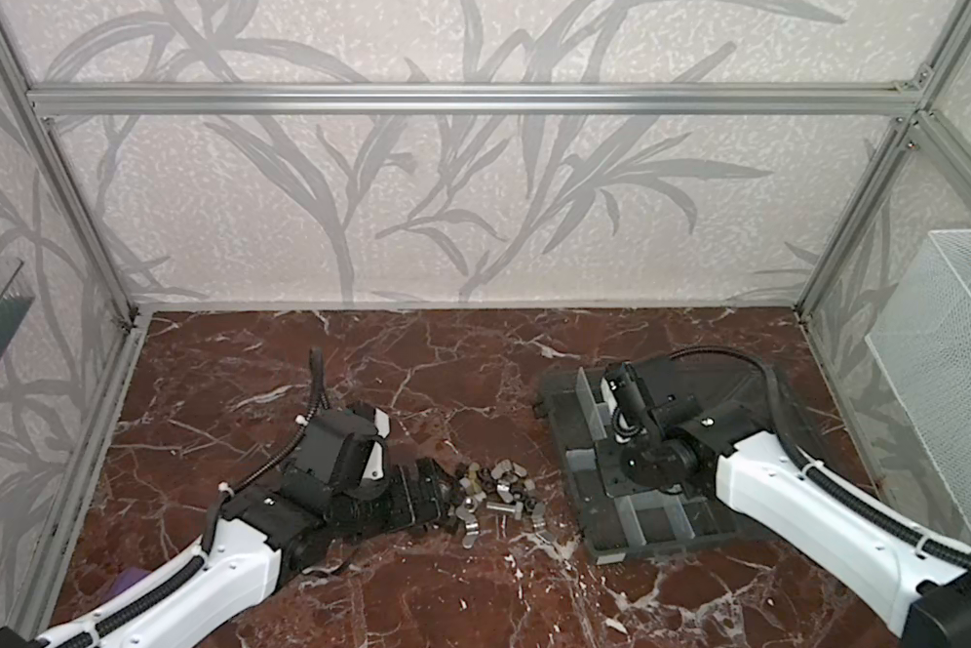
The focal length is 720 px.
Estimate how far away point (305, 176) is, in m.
1.090
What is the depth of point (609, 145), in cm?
105.5
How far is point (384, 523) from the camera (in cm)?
75.0
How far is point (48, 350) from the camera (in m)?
1.060
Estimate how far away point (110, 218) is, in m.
1.133
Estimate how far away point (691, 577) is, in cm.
93.6
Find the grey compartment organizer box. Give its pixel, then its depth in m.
(620, 515), 0.984 m
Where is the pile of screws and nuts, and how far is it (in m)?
(503, 491), 1.001 m
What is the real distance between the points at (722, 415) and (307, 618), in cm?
56.2
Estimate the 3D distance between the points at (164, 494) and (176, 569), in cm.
52.6
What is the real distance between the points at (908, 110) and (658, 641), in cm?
78.3
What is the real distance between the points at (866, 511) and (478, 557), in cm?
52.9
